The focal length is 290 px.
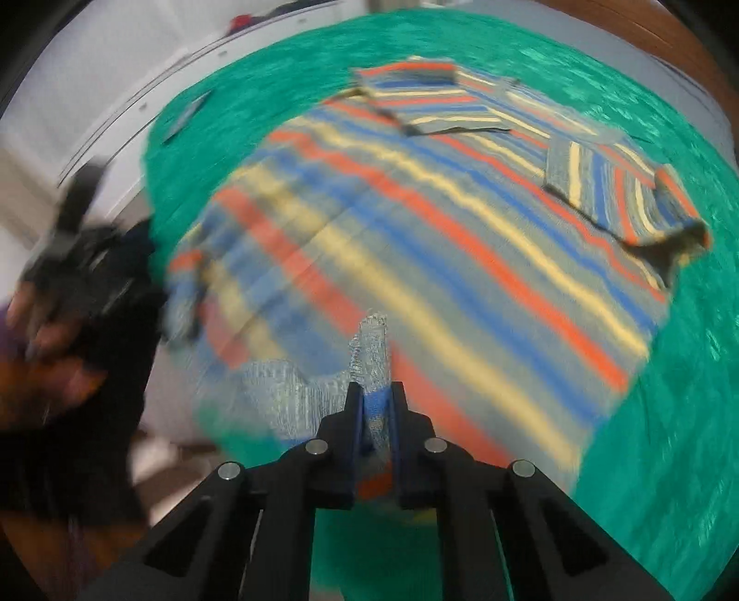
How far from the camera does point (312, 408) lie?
0.440 ft

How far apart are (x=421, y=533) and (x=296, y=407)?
0.315 ft

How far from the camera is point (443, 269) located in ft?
0.521

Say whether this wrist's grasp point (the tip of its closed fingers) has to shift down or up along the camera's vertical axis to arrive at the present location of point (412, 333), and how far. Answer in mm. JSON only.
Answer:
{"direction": "up", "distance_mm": 27}

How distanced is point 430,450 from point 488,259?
0.396 feet

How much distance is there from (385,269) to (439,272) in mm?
31

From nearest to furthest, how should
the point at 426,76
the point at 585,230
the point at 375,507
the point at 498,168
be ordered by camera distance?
the point at 375,507
the point at 585,230
the point at 498,168
the point at 426,76

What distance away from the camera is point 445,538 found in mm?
51

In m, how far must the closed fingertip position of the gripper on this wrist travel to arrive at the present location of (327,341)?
0.045

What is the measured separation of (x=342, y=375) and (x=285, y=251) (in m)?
0.096

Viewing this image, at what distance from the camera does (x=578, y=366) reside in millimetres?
123

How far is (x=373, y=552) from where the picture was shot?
0.117 metres

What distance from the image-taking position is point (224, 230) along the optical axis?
19.9 cm

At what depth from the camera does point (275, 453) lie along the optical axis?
0.480 ft

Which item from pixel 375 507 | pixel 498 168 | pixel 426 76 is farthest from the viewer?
pixel 426 76

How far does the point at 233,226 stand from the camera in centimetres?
19.9

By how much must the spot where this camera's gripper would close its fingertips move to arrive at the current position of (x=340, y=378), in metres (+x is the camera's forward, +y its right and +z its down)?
(0.014, -0.017, -0.004)

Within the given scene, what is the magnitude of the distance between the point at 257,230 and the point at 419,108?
0.654 ft

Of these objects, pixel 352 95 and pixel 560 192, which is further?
pixel 352 95

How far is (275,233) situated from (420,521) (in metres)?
0.206

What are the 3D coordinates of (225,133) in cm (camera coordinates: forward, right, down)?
(29.2, -19.8, -24.8)

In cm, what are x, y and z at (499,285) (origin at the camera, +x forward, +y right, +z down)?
(15.0, 7.3, -1.7)

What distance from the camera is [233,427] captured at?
15.7cm

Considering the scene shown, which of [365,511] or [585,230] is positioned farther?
[585,230]

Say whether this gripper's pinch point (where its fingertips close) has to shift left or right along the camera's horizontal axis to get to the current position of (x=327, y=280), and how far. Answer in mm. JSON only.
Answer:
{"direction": "left", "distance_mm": 27}

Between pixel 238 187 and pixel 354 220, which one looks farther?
pixel 238 187

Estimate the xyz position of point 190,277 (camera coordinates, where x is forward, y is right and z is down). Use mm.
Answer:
(189, -140, -30)
